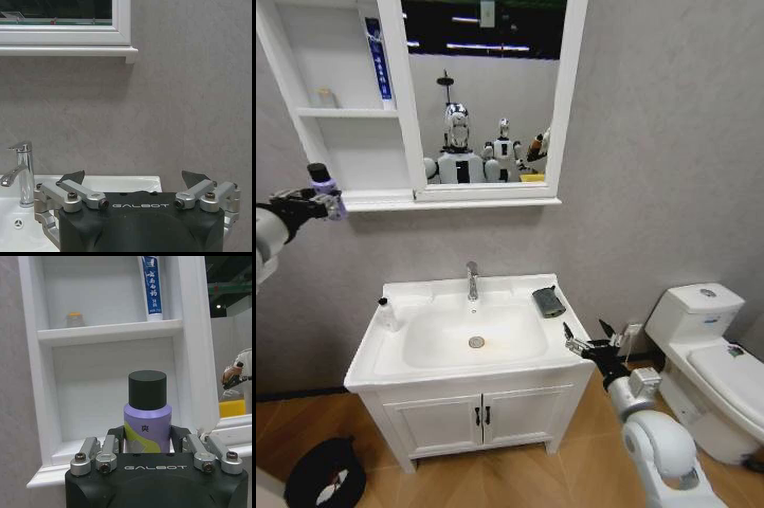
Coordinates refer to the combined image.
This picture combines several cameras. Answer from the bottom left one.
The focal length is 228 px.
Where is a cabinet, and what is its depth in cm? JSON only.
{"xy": [109, 332], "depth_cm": 40.2}
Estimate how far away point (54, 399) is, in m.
0.450
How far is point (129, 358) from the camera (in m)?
0.488
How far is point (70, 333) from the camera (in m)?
0.393
